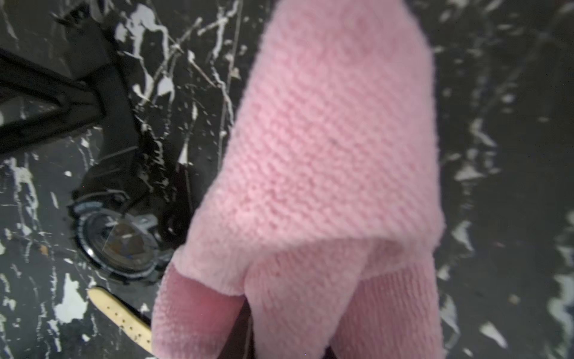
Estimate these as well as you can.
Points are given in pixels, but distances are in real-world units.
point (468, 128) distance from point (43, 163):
22.7 cm
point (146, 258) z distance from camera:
10.2 cm
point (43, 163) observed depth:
12.7 cm
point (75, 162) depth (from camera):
12.1 cm
